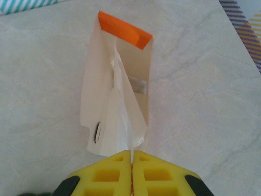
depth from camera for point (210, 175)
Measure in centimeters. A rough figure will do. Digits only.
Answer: 24
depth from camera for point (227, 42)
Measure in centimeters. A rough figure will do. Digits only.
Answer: 30
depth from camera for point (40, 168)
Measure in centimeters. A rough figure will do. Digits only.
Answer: 21
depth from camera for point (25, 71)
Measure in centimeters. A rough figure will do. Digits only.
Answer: 24
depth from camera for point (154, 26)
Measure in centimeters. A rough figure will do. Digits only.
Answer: 29
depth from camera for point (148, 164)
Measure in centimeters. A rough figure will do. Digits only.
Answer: 7
